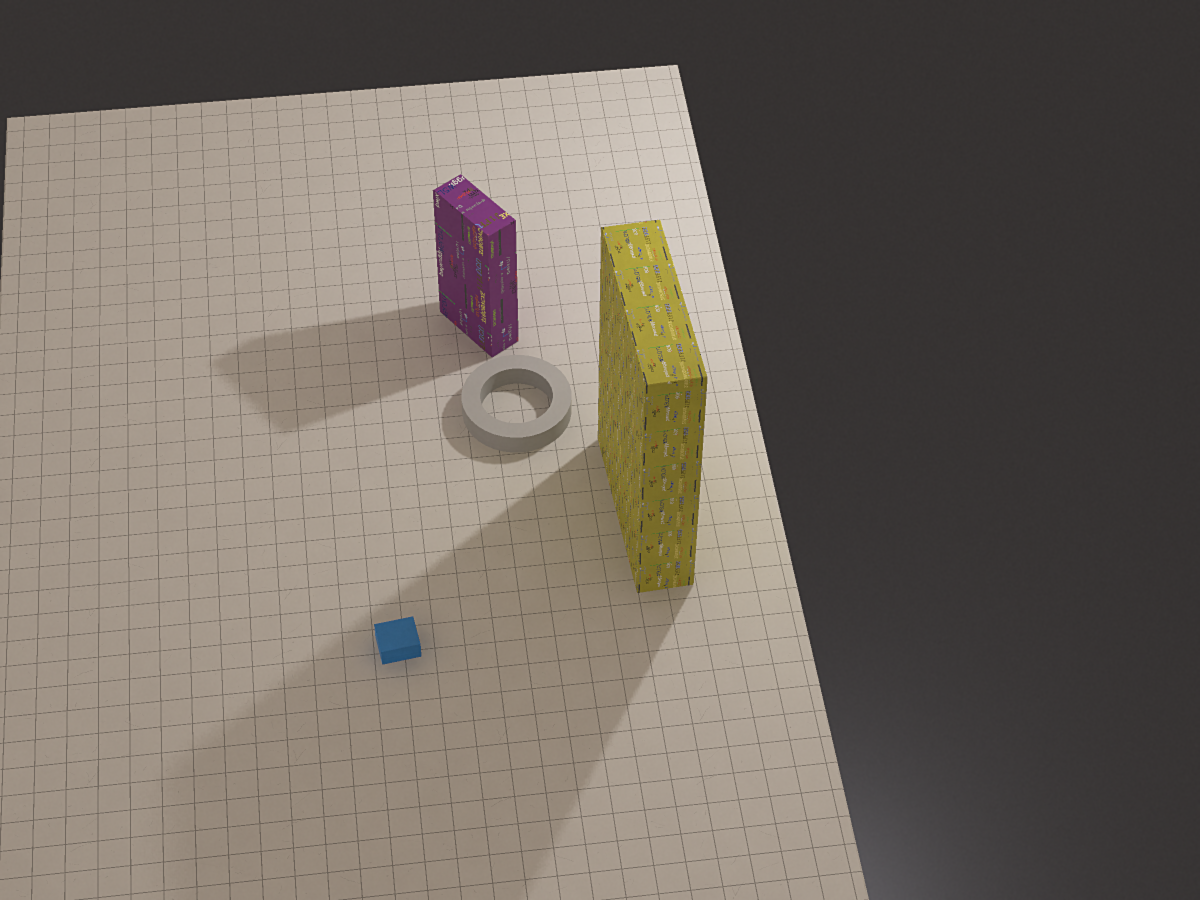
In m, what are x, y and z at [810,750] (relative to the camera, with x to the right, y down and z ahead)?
(0.197, 0.282, 2.246)

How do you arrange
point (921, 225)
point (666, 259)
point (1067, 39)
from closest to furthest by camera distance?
point (666, 259) → point (921, 225) → point (1067, 39)

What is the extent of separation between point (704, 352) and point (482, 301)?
0.815ft

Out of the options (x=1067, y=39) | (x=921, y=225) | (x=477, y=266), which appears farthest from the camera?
(x=1067, y=39)

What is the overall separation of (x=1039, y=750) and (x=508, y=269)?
1.001 m

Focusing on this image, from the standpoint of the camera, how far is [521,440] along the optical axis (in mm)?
2462

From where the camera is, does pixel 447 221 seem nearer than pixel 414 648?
No

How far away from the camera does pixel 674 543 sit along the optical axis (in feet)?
7.580

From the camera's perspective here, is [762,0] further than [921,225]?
Yes

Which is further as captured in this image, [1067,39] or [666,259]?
[1067,39]

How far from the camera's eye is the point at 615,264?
222.0 centimetres

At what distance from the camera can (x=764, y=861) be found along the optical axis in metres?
2.169

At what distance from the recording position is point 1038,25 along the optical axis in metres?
3.895

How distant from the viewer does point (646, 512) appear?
7.430 ft

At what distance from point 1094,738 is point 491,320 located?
1017 millimetres

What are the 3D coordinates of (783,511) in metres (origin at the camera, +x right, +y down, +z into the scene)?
(0.248, 0.083, 3.240)

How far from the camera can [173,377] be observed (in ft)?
8.325

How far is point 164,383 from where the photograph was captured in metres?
2.532

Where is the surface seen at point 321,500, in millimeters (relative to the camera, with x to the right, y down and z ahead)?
(-283, 51, 2432)

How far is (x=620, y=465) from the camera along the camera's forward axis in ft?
7.705

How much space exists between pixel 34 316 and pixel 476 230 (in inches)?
20.40

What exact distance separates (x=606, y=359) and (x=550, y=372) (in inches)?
7.28

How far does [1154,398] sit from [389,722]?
1.523m
